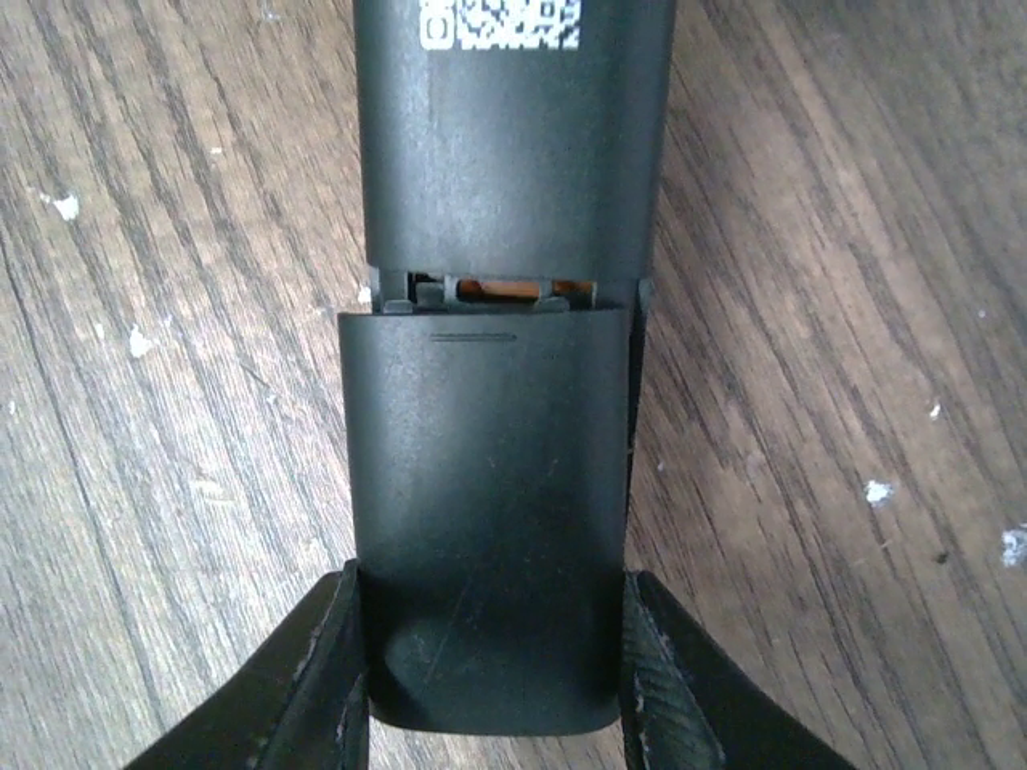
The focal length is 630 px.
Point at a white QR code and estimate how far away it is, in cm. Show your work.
Pixel: (469, 24)
Endpoints: (421, 24), (580, 24)
Apparent span = 580 − 421 = 159 px
Actual span ≈ 1.8 cm
Depth = focal length × actual span ÷ apparent span = 630 × 1.8 ÷ 159 = 7.1 cm
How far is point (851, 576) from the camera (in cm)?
10.8
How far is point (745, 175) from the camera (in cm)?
11.3
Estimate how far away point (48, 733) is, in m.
0.123
